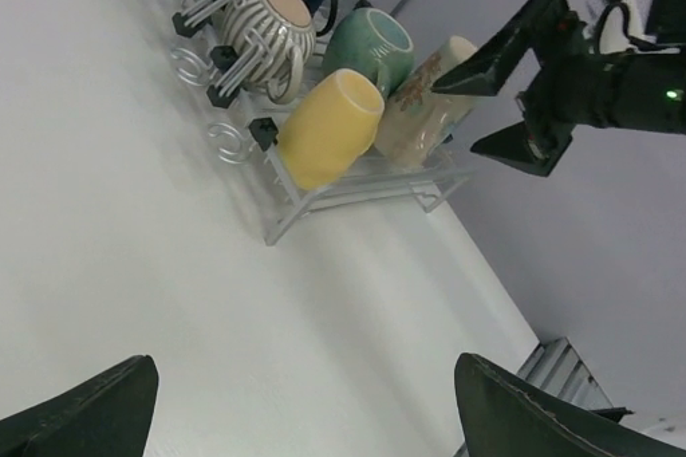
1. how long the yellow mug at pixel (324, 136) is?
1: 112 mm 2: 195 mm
1: 112 mm
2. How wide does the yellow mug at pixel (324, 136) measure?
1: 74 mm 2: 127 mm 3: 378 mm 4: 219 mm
1: 74 mm
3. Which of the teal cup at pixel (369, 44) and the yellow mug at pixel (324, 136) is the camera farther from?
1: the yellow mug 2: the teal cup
2: the teal cup
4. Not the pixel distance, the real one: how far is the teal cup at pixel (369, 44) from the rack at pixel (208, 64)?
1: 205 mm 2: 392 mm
1: 205 mm
